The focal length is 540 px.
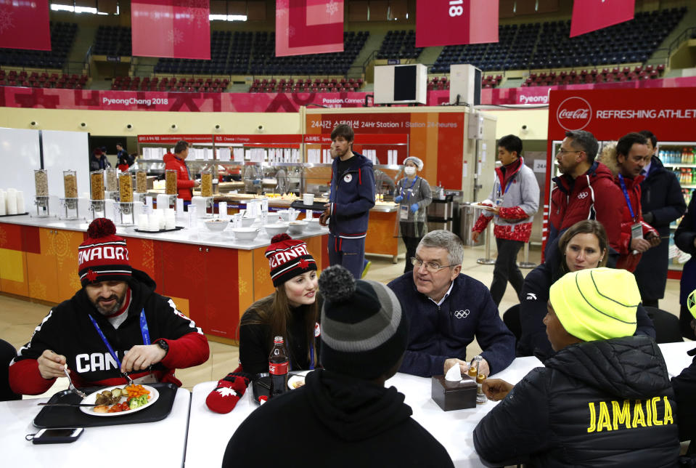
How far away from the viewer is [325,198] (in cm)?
830

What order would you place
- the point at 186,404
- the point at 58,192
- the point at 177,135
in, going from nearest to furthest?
the point at 186,404
the point at 58,192
the point at 177,135

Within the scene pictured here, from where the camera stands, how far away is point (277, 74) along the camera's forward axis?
67.4 ft

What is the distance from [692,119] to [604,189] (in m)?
3.81

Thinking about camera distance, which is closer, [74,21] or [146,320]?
[146,320]

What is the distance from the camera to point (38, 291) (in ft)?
18.0

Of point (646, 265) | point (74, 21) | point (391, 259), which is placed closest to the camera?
point (646, 265)

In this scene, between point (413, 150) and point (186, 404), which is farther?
point (413, 150)

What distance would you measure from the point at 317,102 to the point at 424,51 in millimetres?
7351

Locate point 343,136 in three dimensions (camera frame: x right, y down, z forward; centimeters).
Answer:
(-4, -83, 457)

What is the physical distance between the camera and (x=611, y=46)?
1722 centimetres

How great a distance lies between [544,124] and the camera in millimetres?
12367

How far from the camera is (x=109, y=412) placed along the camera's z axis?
5.68ft

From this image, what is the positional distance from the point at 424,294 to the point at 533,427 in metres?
1.04

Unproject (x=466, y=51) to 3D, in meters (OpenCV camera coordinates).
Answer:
(4.50, -6.94, 20.36)

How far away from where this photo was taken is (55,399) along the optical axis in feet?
6.06

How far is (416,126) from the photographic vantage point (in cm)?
888

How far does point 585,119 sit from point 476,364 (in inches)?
214

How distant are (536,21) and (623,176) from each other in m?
18.6

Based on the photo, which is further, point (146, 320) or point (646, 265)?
point (646, 265)

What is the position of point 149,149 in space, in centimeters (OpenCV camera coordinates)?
(-401, -171, 1080)

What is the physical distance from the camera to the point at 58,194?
257 inches

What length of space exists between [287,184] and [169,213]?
4.24m
